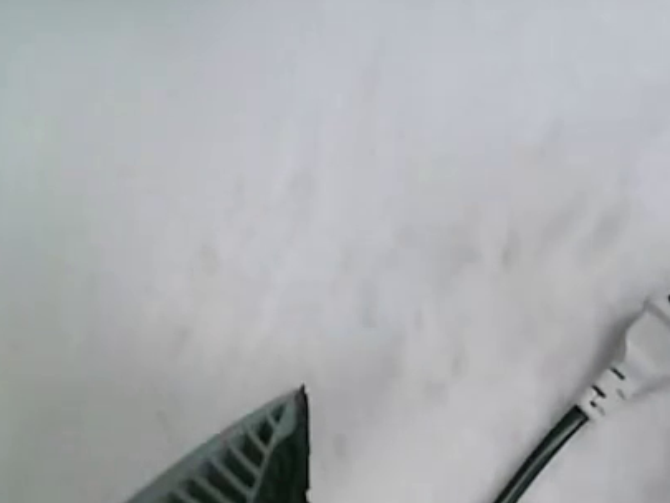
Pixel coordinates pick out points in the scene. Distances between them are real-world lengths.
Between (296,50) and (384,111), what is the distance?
0.144 feet

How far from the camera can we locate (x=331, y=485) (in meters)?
0.207

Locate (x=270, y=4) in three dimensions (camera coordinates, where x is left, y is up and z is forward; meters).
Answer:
(0.024, 0.094, 0.289)

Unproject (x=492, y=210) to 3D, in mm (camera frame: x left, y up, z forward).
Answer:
(-50, 13, 237)

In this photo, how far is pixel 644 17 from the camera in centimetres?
26.0

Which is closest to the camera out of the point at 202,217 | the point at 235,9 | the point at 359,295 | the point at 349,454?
the point at 349,454

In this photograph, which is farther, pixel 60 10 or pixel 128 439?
pixel 60 10

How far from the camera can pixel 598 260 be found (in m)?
0.224

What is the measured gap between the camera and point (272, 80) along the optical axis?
0.273 meters

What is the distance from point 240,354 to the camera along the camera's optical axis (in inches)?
8.97

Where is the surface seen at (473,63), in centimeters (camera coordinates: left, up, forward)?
(-4.9, 6.6, 26.3)

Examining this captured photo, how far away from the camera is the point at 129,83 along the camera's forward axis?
0.925ft

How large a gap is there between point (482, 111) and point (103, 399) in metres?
0.154

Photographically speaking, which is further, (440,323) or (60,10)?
(60,10)

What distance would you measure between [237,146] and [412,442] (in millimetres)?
119

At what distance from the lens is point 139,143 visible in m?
0.269

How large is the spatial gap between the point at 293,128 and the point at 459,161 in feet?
0.194

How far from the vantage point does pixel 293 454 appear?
112mm

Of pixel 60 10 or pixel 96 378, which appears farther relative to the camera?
pixel 60 10

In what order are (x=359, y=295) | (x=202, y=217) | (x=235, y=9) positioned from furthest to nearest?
(x=235, y=9) → (x=202, y=217) → (x=359, y=295)

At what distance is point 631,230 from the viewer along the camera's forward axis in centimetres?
22.7

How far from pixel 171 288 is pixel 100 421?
46 millimetres

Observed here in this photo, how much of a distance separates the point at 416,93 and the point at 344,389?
0.108m
